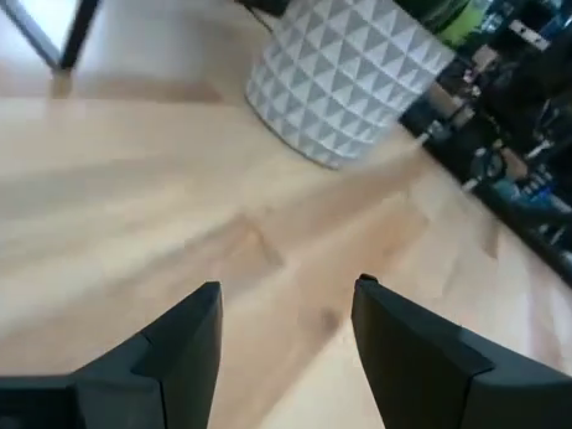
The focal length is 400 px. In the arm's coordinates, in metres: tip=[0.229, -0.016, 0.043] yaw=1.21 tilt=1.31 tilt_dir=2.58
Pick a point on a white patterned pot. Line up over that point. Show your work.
White patterned pot: pixel (352, 60)
Spot straight below the gripper: (181, 388)
Error right in the image ~ 0.056 m
Error up in the image ~ 0.228 m
Image right, in the arm's axes = (cos(yaw), sin(yaw)) = (cos(1.21), sin(1.21)) = (0.353, 0.936)
Image up, in the arm's axes = (-sin(yaw), cos(yaw)) = (-0.936, 0.353)
Move = error right * image right + error up * image up = 0.056 * (0.353, 0.936) + 0.228 * (-0.936, 0.353) = (-0.194, 0.133) m
New position = tip + move = (0.229, -0.016) + (-0.194, 0.133) = (0.035, 0.117) m
Distance to move = sqrt((-0.194)**2 + 0.133**2) = 0.235 m
Lined up before moving (within 0.02 m)? 0.235 >= 0.02, so no
